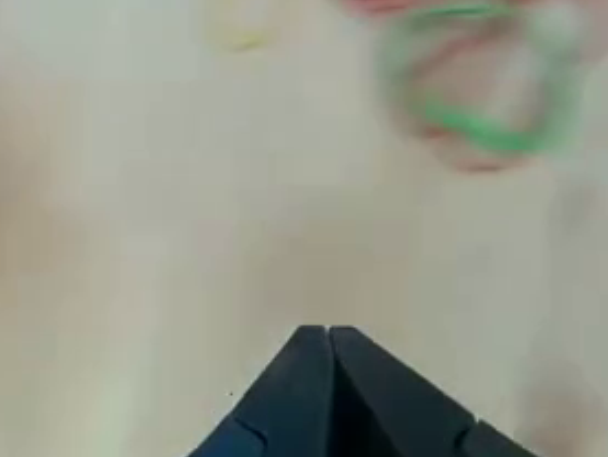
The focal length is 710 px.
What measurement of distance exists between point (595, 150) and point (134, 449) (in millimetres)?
206

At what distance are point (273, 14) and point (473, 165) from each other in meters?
0.094

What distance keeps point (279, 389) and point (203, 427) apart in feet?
0.672

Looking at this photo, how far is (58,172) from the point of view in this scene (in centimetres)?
27.7

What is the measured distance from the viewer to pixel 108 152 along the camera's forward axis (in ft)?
0.904

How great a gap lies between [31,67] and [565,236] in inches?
8.44

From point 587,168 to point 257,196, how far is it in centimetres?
11.9

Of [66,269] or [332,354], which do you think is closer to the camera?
[332,354]

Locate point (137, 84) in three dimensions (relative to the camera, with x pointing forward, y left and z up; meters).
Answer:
(0.275, 0.066, 0.056)

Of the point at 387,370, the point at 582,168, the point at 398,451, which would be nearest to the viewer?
the point at 398,451

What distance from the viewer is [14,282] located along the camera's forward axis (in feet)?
0.913

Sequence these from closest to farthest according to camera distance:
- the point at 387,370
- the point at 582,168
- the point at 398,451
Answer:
the point at 398,451
the point at 387,370
the point at 582,168

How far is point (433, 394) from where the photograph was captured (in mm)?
82

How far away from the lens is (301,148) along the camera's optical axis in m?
0.271

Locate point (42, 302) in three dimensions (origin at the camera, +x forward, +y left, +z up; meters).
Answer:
(0.278, 0.105, -0.030)

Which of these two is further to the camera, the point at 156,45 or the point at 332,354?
the point at 156,45

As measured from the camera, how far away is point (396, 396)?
82 mm

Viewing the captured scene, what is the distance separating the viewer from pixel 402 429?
0.073 meters

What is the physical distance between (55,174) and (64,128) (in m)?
0.019

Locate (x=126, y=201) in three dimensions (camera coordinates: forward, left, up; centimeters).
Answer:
(27.5, 7.0, 1.1)

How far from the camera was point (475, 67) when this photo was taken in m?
0.267

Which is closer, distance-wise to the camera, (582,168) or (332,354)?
(332,354)

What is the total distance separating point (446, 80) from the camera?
0.267m
